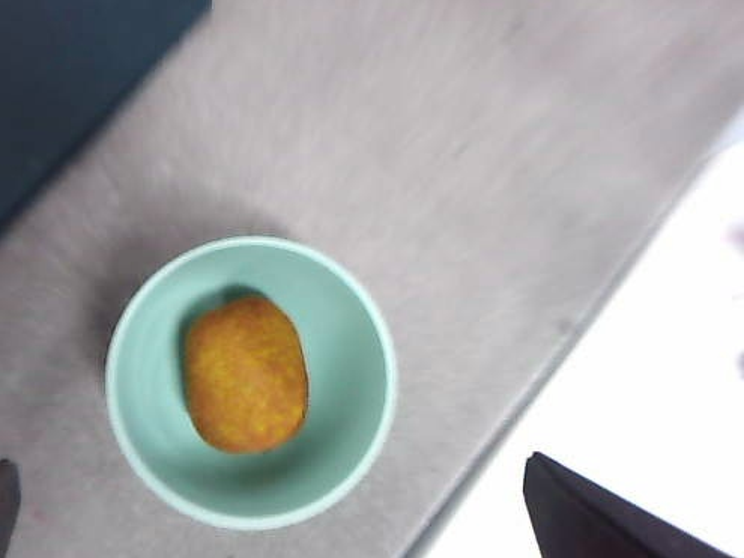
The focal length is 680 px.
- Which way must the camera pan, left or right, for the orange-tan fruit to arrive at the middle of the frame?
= left
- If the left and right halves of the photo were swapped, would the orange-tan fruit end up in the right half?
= yes
